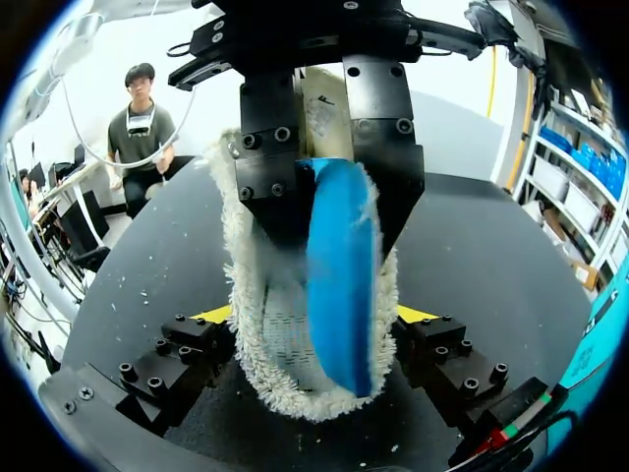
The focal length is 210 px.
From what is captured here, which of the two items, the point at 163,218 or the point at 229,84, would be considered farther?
the point at 229,84

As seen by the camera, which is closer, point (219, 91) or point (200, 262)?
point (200, 262)

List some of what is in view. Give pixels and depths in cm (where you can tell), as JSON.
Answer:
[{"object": "fleece", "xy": [265, 324], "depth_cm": 7.1}, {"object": "insole", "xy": [338, 284]}]

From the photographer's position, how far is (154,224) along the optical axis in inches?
7.52

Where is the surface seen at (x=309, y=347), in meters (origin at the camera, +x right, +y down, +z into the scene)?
(-0.002, 0.042, 0.068)

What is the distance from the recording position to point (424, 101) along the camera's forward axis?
0.796ft

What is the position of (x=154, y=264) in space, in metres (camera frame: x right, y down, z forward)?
(-0.145, 0.028, 0.147)

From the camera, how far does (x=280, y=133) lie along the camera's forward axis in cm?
6.0

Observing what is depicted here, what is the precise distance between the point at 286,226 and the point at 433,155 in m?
0.351

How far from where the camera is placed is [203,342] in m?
0.062

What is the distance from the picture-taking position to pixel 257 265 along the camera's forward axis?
7.6 centimetres

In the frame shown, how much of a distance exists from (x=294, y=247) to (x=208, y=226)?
0.154 metres

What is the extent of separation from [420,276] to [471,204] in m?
0.201

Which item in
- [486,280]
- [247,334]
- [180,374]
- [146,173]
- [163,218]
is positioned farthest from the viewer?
[146,173]

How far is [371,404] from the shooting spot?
0.256ft

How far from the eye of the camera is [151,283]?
13.0 cm

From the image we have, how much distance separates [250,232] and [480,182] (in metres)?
0.466

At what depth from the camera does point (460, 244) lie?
177 millimetres
